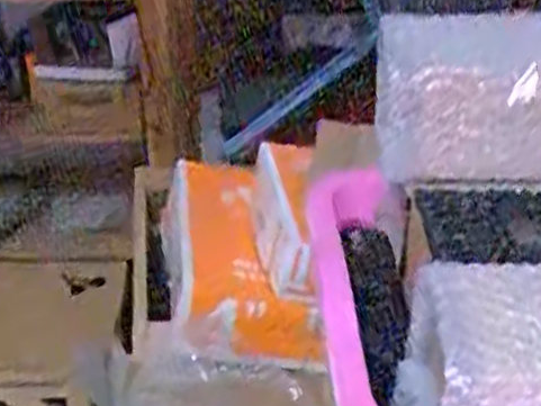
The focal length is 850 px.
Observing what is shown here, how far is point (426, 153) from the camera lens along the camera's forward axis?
558 millimetres

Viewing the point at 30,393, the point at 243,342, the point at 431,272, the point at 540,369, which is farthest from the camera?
the point at 30,393

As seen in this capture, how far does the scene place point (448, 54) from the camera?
523mm

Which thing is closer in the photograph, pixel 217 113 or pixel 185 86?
pixel 185 86

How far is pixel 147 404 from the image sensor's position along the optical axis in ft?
2.333

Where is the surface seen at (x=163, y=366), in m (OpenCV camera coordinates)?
(-0.088, 0.134, 0.701)

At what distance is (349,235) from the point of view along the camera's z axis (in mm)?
628

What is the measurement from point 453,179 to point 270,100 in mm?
272

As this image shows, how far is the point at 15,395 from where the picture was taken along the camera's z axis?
1.630 m

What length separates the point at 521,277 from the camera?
45.4 cm

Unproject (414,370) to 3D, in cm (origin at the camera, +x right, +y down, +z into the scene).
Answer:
(8.5, 9.9, 50.1)

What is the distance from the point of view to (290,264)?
0.714 metres

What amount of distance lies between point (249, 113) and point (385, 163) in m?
0.237

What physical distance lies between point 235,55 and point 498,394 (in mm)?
365

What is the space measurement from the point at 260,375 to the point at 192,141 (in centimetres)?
21.9

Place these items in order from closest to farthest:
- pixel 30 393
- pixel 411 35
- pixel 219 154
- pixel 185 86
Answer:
pixel 411 35
pixel 185 86
pixel 219 154
pixel 30 393

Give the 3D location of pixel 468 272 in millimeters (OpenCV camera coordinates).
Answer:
(107, 38, 456)

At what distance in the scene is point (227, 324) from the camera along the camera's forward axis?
70.2 centimetres

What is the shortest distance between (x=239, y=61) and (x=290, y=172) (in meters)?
0.185

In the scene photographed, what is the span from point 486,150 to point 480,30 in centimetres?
7.7

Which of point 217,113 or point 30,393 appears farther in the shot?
point 30,393

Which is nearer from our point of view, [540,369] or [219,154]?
[540,369]

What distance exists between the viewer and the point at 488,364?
0.402 m
